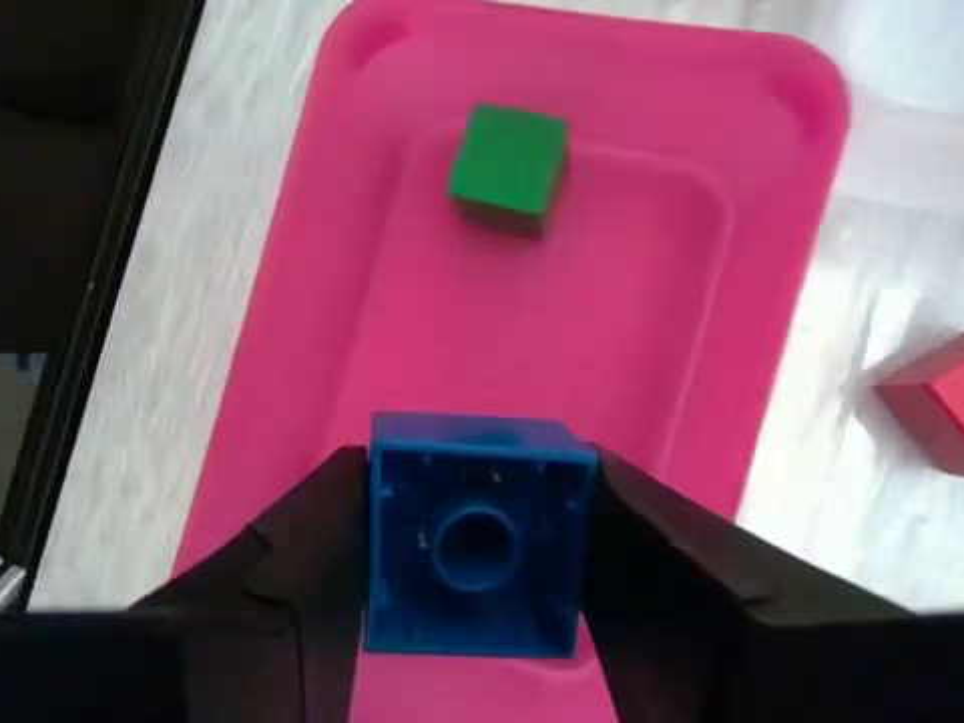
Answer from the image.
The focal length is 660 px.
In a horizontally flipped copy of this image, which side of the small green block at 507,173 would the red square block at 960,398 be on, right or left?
left
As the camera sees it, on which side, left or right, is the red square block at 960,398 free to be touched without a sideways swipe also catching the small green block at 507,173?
right
